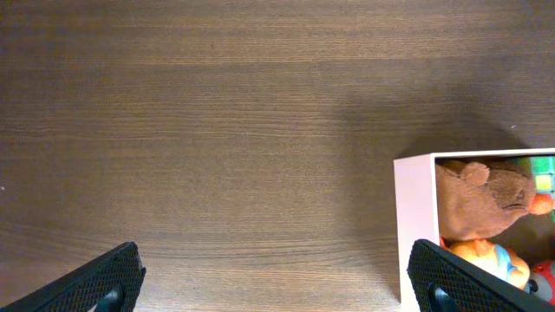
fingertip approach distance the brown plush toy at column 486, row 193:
0.164 metres
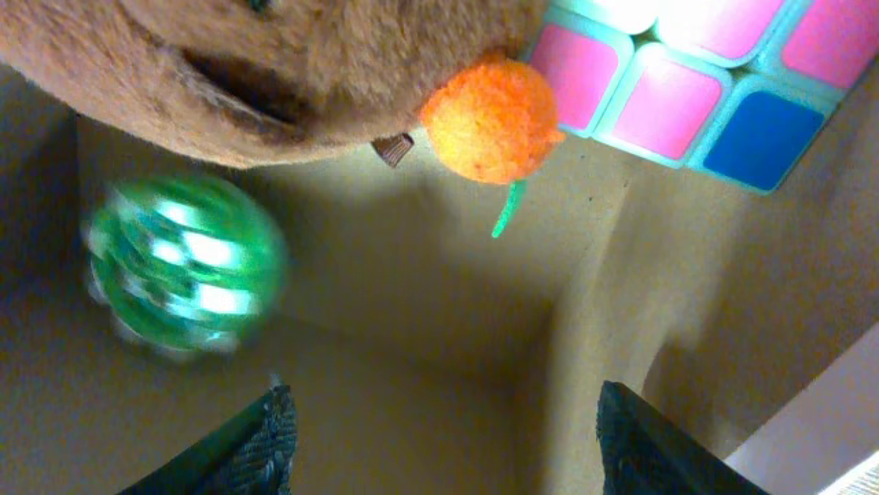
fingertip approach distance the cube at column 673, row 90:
0.012 metres
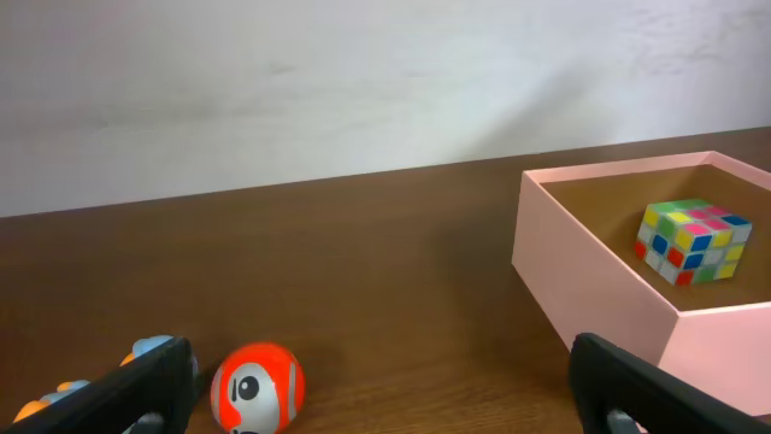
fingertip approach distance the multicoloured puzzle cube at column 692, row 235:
0.209 metres
